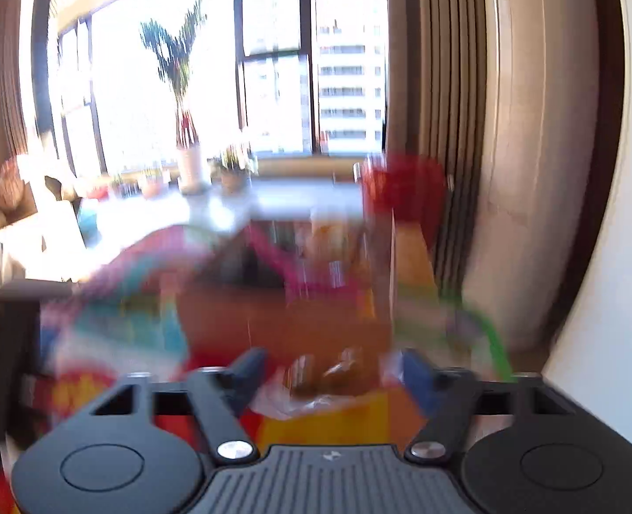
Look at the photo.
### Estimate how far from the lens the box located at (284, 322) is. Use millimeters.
257mm

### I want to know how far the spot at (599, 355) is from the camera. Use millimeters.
480mm

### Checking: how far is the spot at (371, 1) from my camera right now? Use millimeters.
2098mm

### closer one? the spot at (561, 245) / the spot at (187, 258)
The spot at (187, 258)

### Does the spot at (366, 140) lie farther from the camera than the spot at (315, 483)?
Yes

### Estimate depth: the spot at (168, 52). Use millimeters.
2305mm

